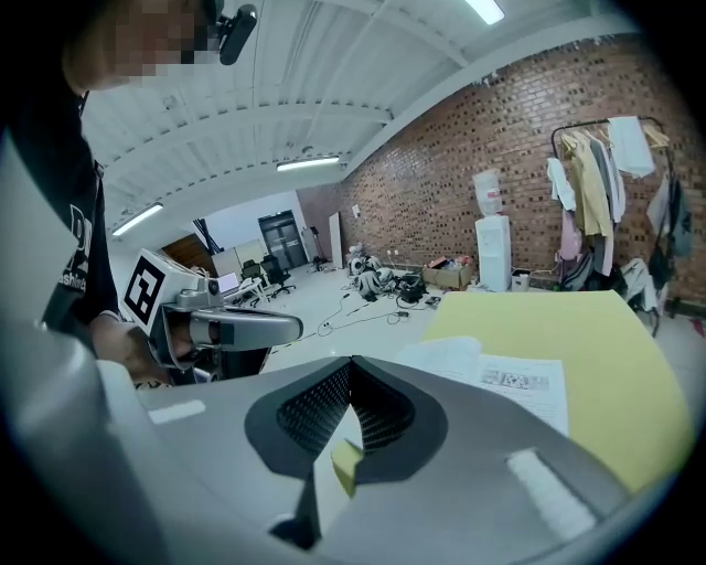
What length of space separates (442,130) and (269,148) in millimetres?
2723

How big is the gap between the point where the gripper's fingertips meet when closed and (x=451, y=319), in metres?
0.424

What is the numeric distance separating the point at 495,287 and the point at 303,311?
273.4cm

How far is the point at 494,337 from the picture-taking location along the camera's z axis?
29.5 centimetres

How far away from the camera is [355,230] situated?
14.400 feet

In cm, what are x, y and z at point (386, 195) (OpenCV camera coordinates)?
(62.0, -153.3, 299.5)

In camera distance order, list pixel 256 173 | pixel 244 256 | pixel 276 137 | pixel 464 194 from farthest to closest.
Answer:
pixel 244 256, pixel 256 173, pixel 276 137, pixel 464 194

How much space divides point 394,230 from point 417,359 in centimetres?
310.9

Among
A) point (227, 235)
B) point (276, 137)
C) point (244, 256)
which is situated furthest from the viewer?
point (227, 235)

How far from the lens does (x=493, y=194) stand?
51.45 inches

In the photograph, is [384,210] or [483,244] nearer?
[483,244]

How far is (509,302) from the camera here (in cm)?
38.2

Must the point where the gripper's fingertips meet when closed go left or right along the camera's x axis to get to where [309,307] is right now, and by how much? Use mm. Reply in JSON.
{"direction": "left", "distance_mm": 779}

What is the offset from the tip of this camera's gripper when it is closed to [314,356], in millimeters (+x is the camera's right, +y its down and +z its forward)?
(-387, 761, 1442)

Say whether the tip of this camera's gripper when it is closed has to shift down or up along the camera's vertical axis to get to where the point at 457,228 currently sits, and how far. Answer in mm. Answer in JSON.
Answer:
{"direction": "up", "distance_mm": 701}

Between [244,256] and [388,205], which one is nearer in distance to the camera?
[388,205]

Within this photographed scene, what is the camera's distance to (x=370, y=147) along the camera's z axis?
9.151 feet

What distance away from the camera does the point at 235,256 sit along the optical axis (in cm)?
494.5

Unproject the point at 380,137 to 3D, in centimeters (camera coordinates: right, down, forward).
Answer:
(46.5, -250.6, 249.7)

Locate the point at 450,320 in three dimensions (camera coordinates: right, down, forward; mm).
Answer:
(266, 124, 416)

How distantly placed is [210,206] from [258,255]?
2.695 m

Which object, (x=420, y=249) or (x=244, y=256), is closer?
(x=420, y=249)

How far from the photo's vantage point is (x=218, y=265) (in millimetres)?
4714

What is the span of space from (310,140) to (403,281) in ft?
9.730

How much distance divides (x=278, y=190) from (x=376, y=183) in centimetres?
217.6

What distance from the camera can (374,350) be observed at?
143.1 cm

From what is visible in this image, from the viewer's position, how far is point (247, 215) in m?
5.988
